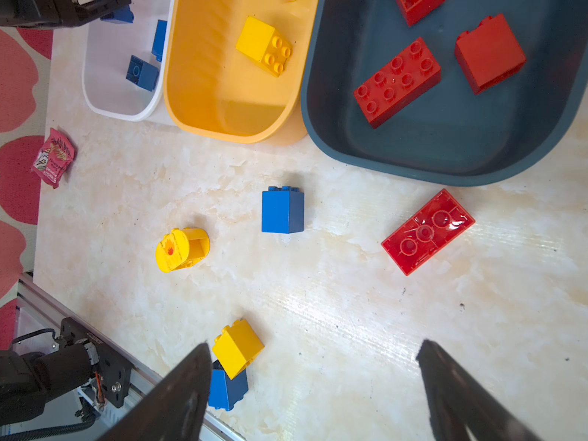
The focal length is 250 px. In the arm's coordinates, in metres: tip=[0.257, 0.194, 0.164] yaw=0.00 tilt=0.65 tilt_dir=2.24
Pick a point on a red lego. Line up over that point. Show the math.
Red lego: pixel (428, 232)
Where the gripper would land: (382, 276)
Error right in the image ≈ 0.039 m
Error up in the image ≈ 0.039 m
Image right, in the arm's axes = (cos(yaw), sin(yaw)) = (cos(0.00), sin(0.00)) = (1.000, 0.000)
Image up, in the arm's axes = (-sin(yaw), cos(yaw)) = (0.000, 1.000)
Move = error right × image right + error up × image up = 0.039 × (1.000, 0.000) + 0.039 × (0.000, 1.000) = (0.039, 0.039) m
Target = tip + move = (0.257, 0.194) + (0.039, 0.039) = (0.296, 0.233) m
Length of the move = √(0.039² + 0.039²) = 0.055 m
Lined up to begin with (within 0.02 m)? 0.055 ≥ 0.02, so no
